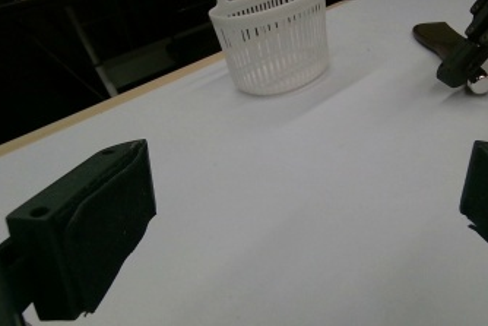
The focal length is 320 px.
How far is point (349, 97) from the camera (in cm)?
34.0
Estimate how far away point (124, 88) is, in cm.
159.2
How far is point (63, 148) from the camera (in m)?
0.357
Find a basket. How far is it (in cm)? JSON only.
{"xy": [268, 22], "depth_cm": 31.6}
